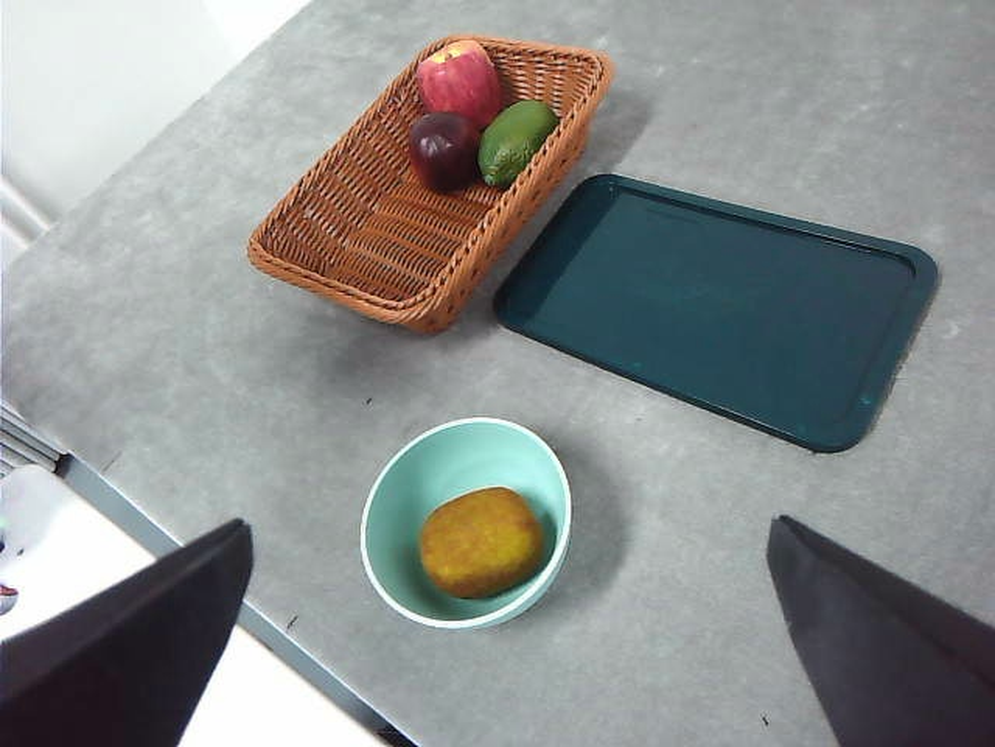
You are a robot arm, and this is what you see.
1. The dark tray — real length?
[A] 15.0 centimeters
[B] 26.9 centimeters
[B] 26.9 centimeters
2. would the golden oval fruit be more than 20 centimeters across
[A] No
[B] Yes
[A] No
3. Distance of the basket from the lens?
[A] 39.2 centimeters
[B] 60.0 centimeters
[B] 60.0 centimeters
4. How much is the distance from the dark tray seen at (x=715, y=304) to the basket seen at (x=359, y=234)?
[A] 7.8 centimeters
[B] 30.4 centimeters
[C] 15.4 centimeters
[B] 30.4 centimeters
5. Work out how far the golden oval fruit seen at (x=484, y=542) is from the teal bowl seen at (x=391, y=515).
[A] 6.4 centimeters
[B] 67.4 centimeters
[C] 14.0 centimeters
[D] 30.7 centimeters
[A] 6.4 centimeters
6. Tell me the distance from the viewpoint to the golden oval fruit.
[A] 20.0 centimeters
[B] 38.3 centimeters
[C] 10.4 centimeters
[B] 38.3 centimeters
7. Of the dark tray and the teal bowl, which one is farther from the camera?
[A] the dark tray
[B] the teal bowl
[A] the dark tray
